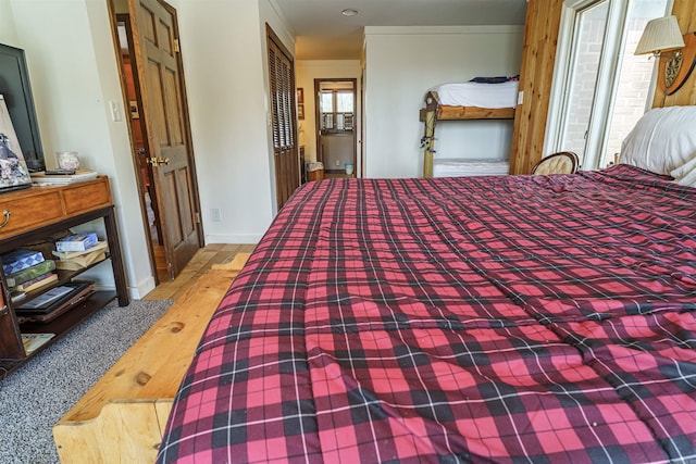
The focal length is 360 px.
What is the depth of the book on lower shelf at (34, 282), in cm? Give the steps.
Endpoints: (12, 291), (56, 273)
Physical size: about 22.9 cm
Size in pixels = sqrt((56 - 12)^2 + (291 - 273)^2) = 48 px
Distance from the camera = focal length * physical size / size in pixels = 360 * 22.9 / 48 = 171.8 cm
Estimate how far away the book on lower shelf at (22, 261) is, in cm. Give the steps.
Endpoints: (2, 267), (42, 253)
Physical size: about 20.2 cm
Size in pixels = sqrt((42 - 2)^2 + (267 - 253)^2) = 42 px
Distance from the camera = focal length * physical size / size in pixels = 360 * 20.2 / 42 = 173.1 cm
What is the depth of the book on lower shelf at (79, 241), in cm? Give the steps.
Endpoints: (55, 246), (98, 240)
Physical size: about 23.9 cm
Size in pixels = sqrt((98 - 55)^2 + (246 - 240)^2) = 43 px
Distance from the camera = focal length * physical size / size in pixels = 360 * 23.9 / 43 = 200.1 cm
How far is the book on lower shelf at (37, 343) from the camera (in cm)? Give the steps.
Endpoints: (21, 337), (54, 336)
Physical size: about 16.1 cm
Size in pixels = sqrt((54 - 21)^2 + (337 - 336)^2) = 33 px
Distance from the camera = focal length * physical size / size in pixels = 360 * 16.1 / 33 = 175.6 cm
